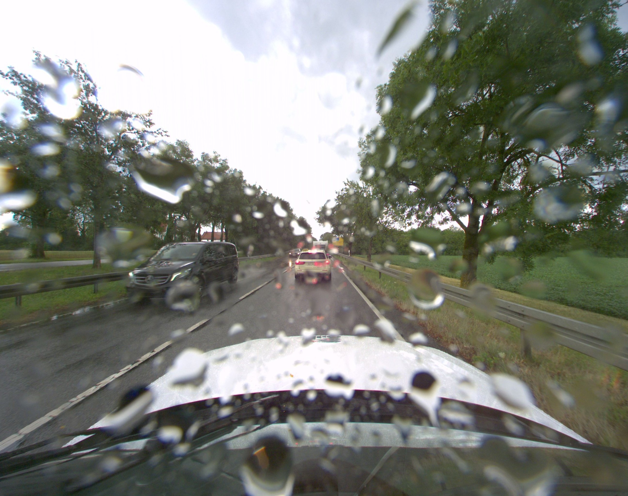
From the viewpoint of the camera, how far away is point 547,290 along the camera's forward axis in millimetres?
13762

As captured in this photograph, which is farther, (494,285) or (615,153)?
(494,285)

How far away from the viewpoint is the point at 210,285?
325 inches

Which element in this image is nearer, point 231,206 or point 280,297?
point 280,297

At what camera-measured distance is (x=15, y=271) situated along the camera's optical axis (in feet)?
46.0

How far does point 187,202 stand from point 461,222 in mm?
27446

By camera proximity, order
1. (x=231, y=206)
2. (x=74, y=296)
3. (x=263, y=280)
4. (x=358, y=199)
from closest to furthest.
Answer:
1. (x=74, y=296)
2. (x=263, y=280)
3. (x=358, y=199)
4. (x=231, y=206)

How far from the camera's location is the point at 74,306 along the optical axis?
250 inches

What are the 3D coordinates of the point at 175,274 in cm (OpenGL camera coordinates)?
(-456, -88, -751)

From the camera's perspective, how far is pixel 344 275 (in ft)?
42.9

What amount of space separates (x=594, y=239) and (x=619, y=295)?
42.6ft

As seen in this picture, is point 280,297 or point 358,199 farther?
point 358,199

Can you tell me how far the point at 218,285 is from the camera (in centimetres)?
880

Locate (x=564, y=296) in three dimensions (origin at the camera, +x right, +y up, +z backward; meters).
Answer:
(12.53, -2.50, -11.94)

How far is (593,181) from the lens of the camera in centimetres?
503

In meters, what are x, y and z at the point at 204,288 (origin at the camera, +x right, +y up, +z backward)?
(-3.80, -1.37, -7.81)

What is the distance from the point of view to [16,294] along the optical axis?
5.59m

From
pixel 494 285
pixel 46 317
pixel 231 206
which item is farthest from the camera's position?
pixel 231 206

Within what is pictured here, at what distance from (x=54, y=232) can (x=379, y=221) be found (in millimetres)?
71033

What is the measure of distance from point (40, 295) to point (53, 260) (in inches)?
891

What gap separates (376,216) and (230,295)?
24.9 meters

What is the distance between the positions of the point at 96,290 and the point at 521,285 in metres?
22.4

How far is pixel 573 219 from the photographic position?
206 inches
